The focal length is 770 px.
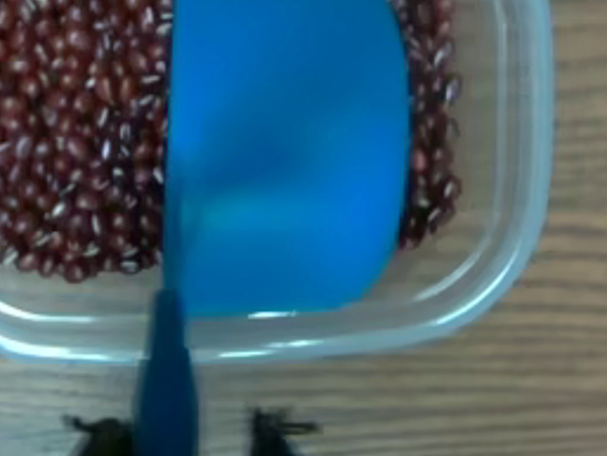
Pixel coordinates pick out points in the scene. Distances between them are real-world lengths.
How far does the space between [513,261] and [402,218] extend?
36 millimetres

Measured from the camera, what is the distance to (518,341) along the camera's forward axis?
28.1cm

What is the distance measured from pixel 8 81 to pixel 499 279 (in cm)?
13.2

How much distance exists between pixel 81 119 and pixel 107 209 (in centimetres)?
2.6

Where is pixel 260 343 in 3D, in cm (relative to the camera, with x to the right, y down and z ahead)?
(-1.1, 2.9, 19.5)

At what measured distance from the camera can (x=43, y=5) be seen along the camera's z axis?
18.3 centimetres

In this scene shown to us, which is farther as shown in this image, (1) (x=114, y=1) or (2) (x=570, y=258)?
(2) (x=570, y=258)

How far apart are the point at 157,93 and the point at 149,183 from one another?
2.5 cm

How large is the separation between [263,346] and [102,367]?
0.300 ft

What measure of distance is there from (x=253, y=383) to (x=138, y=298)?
6.7cm

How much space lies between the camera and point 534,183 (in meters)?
0.19

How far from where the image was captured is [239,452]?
0.28 m

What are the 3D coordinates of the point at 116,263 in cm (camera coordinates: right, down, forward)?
(-5.2, 1.0, 21.0)

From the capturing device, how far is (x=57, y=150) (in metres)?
0.20

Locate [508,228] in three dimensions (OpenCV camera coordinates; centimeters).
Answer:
(4.9, 0.0, 19.4)

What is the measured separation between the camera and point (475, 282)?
0.20m

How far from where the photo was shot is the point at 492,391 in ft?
0.93

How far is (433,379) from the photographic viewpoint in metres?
0.28

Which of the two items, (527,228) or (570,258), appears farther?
(570,258)

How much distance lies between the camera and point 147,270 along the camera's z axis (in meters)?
0.22

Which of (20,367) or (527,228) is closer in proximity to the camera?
(527,228)
